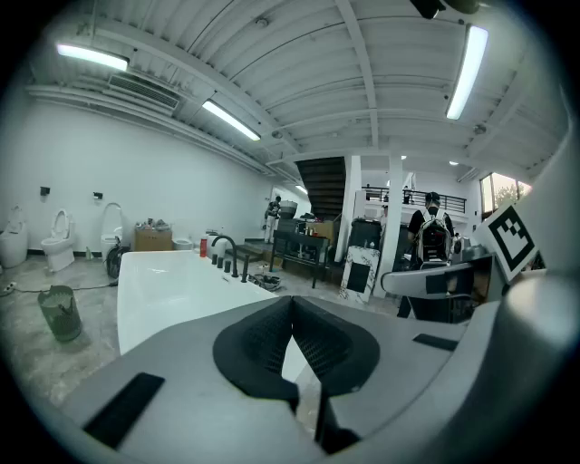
camera depth of the point at 210,149:
3.2m
depth to the point at 378,269:
2.6m
the point at 190,145 minus the point at 206,302 depth:
1.6m
